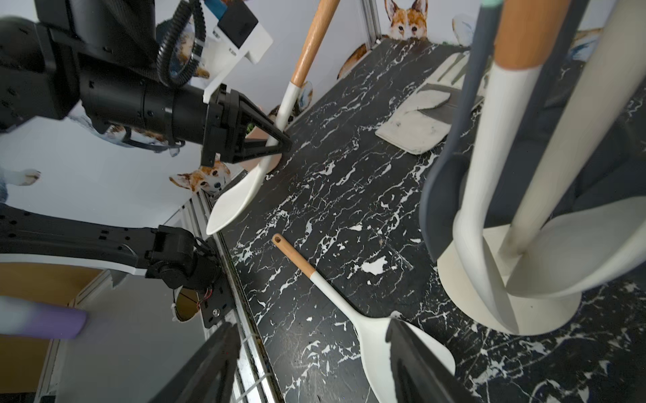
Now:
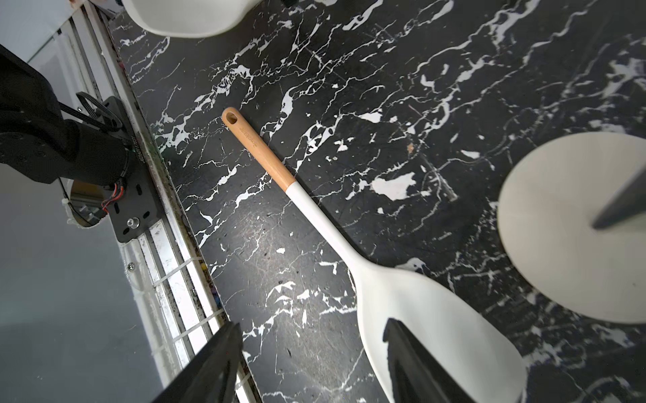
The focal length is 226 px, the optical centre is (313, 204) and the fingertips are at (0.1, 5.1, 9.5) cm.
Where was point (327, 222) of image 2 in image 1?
[336, 294]
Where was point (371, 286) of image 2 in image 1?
[369, 332]
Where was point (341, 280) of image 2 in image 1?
[350, 334]
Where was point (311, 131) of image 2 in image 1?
[323, 240]
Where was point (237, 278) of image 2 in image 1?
[281, 344]
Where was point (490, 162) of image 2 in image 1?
[427, 243]
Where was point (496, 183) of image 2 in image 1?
[435, 256]
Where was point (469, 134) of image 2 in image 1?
[412, 229]
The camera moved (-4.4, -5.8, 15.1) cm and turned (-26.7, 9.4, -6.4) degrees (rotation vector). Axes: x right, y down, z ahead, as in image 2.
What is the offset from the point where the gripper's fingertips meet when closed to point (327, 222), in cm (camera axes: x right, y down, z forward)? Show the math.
In image 1: (336, 294)
Lens distortion: small, but non-square pixels can throw off triangulation
Depth by eye ≈ 22.4 cm
Right of the camera = (x − centre x) × depth / focal length = (327 − 313) × 22.4 / 226 = 1.4 cm
Down from the camera = (y − centre y) × depth / focal length = (222 − 204) × 22.4 / 226 = 1.8 cm
Offset = (right, down, depth) − fingertips = (1.4, 1.8, 22.4) − (0.1, 5.1, 9.5) = (1.3, -3.3, 12.9) cm
Between the fingers? no
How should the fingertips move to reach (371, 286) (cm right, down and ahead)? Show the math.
In image 1: (369, 332)
Lens distortion: small, but non-square pixels can throw off triangulation
Depth by eye ≈ 20.3 cm
Right of the camera ≈ 5.3 cm
Down from the camera ≈ 6.9 cm
Offset = (right, down, depth) − fingertips = (5.3, 6.9, 20.3) − (0.1, 5.1, 9.5) = (5.2, 1.8, 10.8) cm
Between the fingers? no
